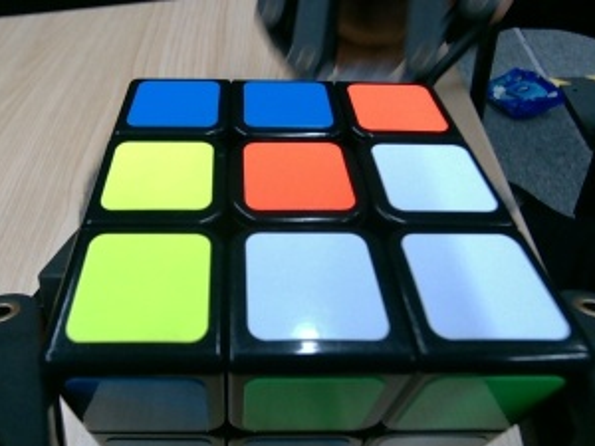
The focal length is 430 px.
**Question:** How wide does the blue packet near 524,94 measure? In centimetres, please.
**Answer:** Maybe 16.3 centimetres.

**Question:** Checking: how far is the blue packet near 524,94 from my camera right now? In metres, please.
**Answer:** 1.206 metres from the camera.

